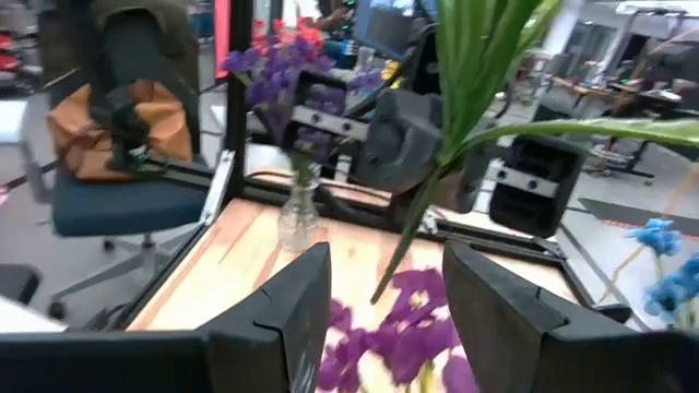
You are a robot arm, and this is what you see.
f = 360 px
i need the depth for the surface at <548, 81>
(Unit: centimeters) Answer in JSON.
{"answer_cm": 487.8}
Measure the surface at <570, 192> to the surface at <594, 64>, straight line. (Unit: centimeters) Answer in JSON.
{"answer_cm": 547.1}
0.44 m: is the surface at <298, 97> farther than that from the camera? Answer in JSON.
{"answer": false}
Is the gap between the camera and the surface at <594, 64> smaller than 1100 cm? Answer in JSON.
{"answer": true}
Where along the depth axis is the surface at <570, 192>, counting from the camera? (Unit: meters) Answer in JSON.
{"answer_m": 0.220}
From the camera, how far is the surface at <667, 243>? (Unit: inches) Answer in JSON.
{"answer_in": 10.8}
